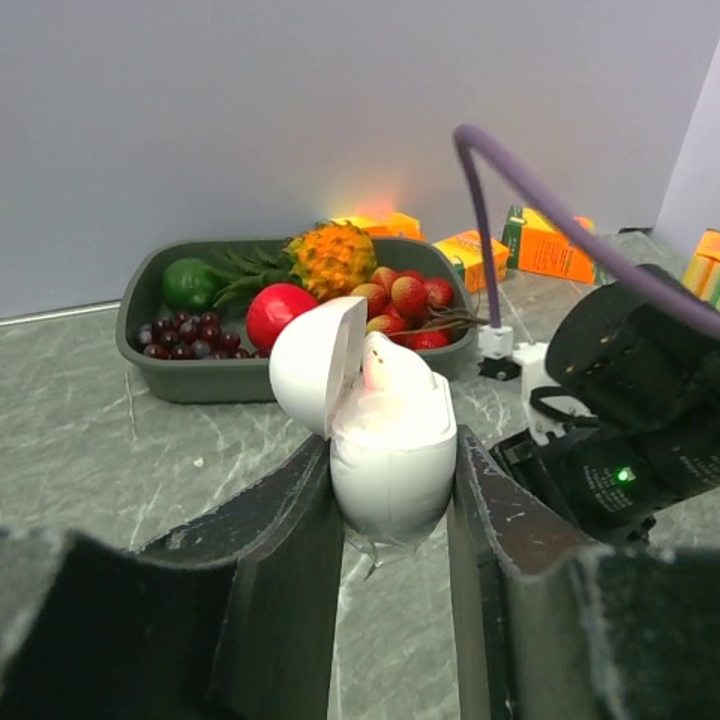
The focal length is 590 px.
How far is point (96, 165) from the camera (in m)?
0.63
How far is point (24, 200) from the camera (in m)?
0.62
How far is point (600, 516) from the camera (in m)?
0.33
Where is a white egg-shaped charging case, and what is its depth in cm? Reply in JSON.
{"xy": [359, 390], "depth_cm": 12.8}
